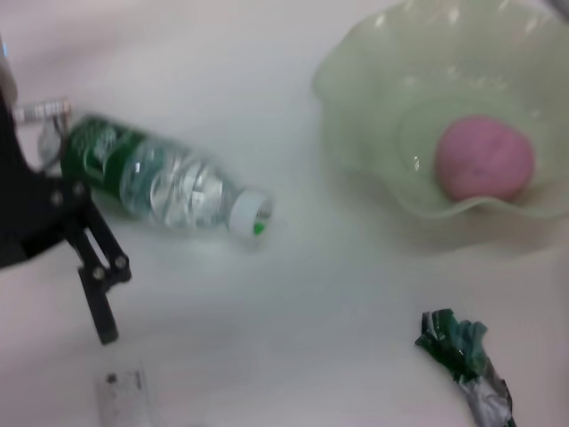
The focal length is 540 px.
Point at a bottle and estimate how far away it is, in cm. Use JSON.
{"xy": [164, 182], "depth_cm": 36.1}
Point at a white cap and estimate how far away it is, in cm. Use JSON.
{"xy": [252, 211], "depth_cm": 35.1}
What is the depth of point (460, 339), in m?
0.333
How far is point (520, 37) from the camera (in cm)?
42.6
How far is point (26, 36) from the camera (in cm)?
54.8
